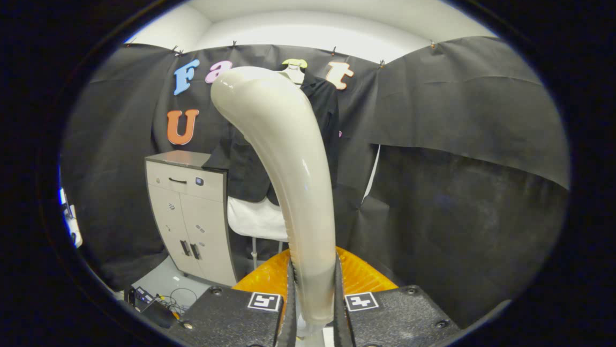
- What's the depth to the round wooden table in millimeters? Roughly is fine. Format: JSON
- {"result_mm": null}
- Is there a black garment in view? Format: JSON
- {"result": true}
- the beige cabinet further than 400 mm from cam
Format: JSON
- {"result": true}
